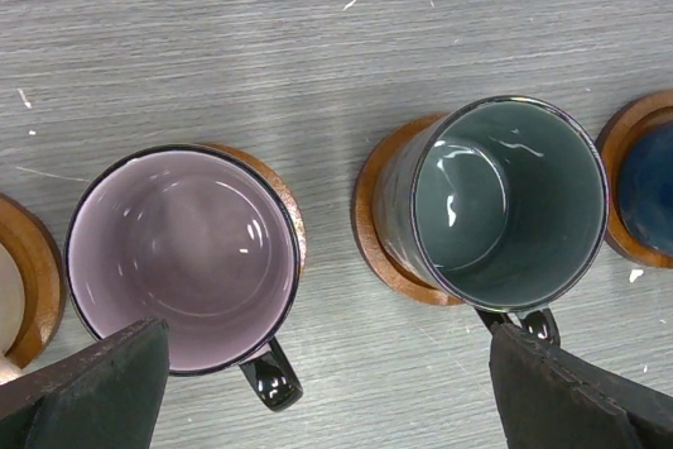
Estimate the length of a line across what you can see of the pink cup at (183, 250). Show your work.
Actual size: about 8.9 cm
Endpoints: (183, 144), (183, 375)
Apparent size = 375 - 144 = 231 px
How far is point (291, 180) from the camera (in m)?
0.304
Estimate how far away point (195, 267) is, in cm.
29.3
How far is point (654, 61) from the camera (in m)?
0.333
